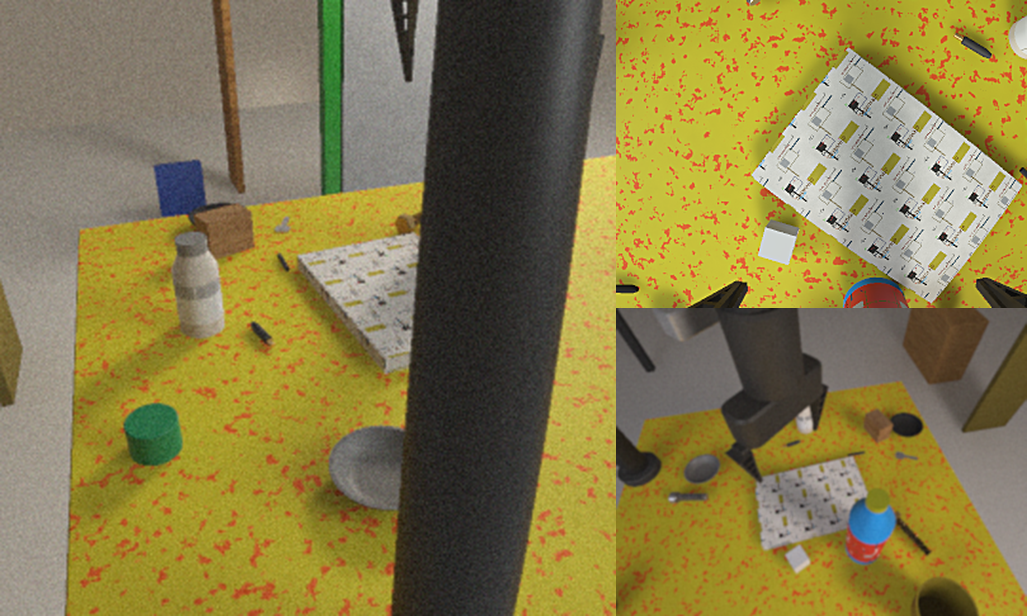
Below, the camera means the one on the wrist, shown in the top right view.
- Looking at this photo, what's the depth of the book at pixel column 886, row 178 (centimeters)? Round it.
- 36 cm
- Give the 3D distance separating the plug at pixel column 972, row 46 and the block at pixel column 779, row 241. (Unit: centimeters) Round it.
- 28 cm
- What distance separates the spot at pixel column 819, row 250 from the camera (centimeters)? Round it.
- 38 cm
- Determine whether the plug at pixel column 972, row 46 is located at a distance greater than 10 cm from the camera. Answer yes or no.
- yes
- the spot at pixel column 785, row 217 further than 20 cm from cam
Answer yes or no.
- yes
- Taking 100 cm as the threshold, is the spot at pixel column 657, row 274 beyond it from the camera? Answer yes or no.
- no
